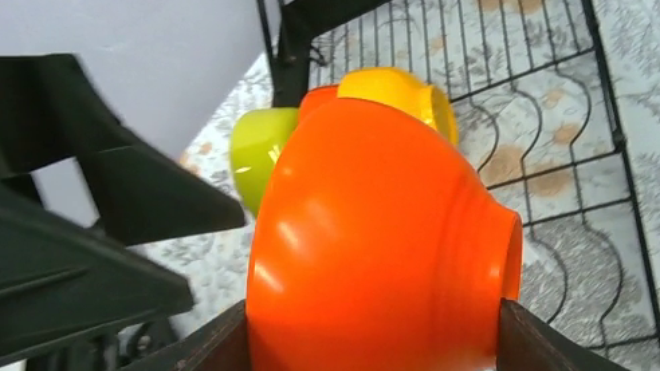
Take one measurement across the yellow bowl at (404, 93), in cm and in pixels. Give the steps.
Physical size: about 8.8 cm
Opposite edges: (346, 73), (455, 118)
Size in the image = sqrt((455 - 346)^2 + (118 - 73)^2) = 118 px
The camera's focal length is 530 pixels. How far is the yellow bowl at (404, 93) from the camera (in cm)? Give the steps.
Depth = focal length * physical size / size in the image = 530 * 8.8 / 118 = 39.5 cm
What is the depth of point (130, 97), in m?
0.641
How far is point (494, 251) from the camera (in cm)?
13.9
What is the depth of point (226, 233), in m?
0.578
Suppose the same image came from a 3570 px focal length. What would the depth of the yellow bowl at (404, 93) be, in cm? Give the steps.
Depth = focal length * physical size / size in the image = 3570 * 8.8 / 118 = 266.2 cm
